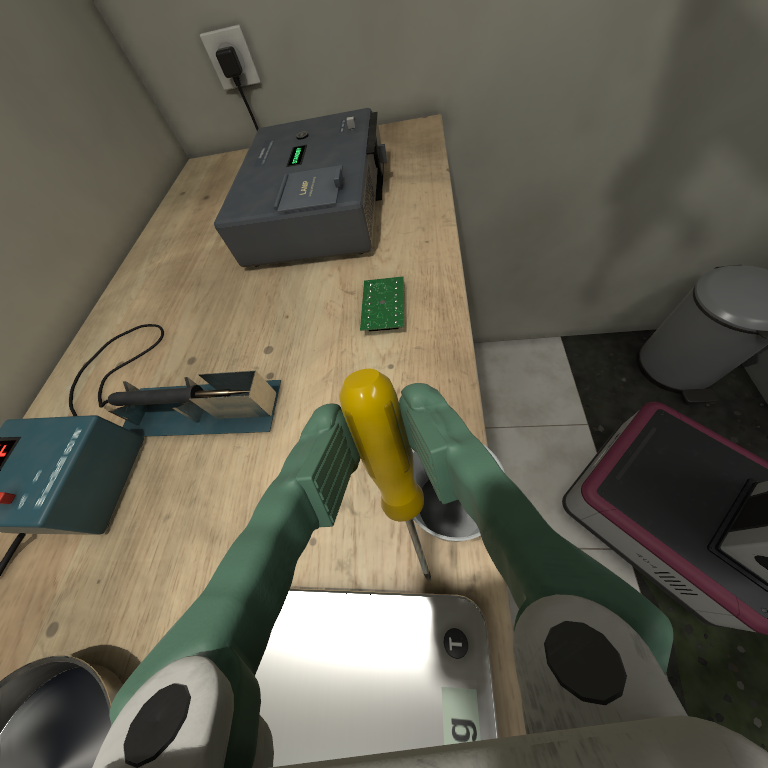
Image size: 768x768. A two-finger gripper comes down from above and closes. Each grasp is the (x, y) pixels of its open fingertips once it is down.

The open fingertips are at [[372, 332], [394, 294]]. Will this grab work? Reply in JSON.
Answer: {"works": false, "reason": "too_narrow"}

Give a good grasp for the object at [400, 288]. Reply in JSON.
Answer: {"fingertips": [[356, 311], [412, 306]]}

